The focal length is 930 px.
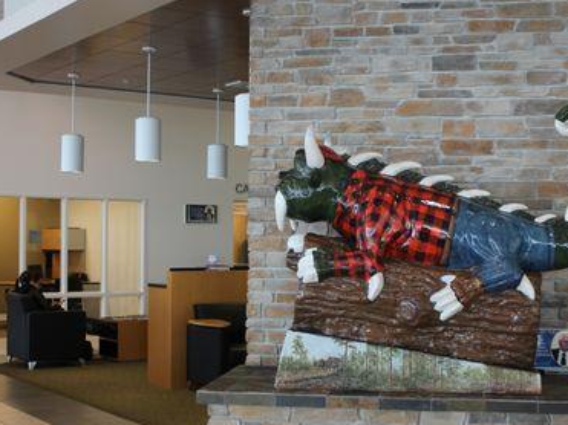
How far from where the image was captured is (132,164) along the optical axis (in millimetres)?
14628

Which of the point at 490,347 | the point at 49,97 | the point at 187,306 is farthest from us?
the point at 49,97

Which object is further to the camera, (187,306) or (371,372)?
(187,306)

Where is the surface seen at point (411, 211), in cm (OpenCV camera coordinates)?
(70, 0, 504)

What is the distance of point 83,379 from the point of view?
9.25 metres

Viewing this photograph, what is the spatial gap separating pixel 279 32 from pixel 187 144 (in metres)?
9.65

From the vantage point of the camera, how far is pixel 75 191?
14085 millimetres

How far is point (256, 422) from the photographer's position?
5.05 metres

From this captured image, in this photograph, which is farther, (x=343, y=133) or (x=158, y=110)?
(x=158, y=110)

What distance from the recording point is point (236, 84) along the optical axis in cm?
955

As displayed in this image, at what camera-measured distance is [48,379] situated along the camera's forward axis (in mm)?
9295

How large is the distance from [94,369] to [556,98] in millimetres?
6293

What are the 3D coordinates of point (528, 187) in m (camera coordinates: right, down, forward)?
(1.48, -0.15, 5.53)

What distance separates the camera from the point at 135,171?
48.2ft

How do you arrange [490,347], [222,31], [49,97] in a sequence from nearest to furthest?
[490,347]
[222,31]
[49,97]

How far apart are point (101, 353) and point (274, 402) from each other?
6537mm

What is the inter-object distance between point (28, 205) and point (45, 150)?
4.80ft

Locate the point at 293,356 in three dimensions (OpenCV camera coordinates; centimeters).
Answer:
(5, 79, 506)

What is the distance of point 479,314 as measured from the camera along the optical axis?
4.95 m

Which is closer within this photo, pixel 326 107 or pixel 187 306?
pixel 326 107

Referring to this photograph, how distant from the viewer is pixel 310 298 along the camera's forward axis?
5.08 metres

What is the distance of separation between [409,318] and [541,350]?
41.7 inches

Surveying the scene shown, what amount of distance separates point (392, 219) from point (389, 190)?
0.57 ft
